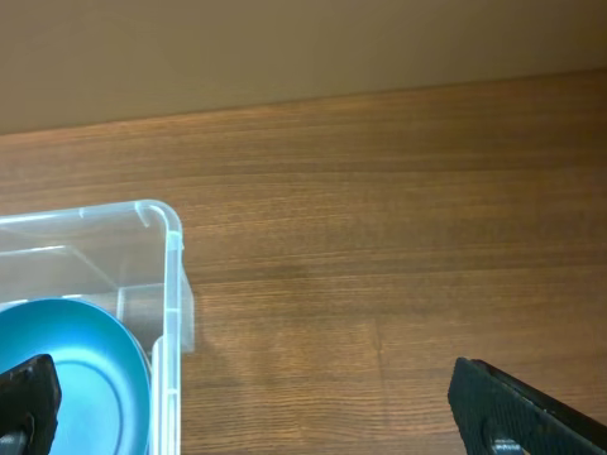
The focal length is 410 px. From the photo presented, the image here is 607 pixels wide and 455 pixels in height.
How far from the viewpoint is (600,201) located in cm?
46.7

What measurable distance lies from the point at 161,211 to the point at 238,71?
24.6 cm

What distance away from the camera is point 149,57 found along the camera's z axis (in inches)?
16.88

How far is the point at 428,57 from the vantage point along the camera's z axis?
0.495 meters

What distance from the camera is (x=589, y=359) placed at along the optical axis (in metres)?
0.387

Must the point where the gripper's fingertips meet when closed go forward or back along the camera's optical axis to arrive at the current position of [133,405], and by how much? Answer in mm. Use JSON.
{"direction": "forward", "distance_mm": 216}

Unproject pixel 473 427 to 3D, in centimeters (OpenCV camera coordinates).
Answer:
(3.6, 4.3, 9.1)

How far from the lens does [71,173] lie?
465 millimetres

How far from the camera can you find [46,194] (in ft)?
1.481

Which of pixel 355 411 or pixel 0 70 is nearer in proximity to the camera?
pixel 355 411

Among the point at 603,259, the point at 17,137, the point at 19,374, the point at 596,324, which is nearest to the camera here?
the point at 19,374

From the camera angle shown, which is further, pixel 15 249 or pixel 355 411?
pixel 355 411

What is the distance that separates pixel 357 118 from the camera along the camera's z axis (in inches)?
20.24

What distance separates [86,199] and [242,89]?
22.5 centimetres

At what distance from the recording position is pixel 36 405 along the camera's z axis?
0.263 feet

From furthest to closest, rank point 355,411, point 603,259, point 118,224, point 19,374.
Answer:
point 603,259, point 355,411, point 118,224, point 19,374

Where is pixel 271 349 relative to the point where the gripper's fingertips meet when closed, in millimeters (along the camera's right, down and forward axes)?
(-21, 79, 285)

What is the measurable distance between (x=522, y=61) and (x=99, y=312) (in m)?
0.551

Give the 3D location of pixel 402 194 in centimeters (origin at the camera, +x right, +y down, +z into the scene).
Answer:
(10.8, -3.7, 46.4)

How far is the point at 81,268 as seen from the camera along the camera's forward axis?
348mm

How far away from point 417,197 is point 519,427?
0.401 metres

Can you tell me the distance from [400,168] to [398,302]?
16.0 cm

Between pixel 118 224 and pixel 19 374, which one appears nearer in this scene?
pixel 19 374

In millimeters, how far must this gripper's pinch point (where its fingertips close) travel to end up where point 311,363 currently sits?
295

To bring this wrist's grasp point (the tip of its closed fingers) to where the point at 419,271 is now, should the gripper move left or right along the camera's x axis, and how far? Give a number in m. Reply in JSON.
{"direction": "right", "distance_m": 0.124}

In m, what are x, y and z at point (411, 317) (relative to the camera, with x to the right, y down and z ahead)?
(0.101, 0.086, 0.399)

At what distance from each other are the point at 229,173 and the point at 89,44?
198 millimetres
